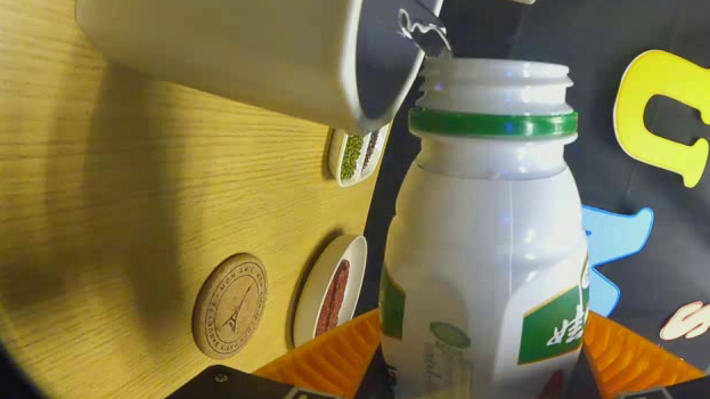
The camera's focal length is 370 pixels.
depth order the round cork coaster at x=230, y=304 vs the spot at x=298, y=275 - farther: spot at x=298, y=275
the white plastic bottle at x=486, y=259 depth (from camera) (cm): 7.3
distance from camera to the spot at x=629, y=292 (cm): 70.9
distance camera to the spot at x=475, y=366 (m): 0.081
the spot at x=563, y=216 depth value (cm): 7.2
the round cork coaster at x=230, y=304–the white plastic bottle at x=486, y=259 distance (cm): 22.7
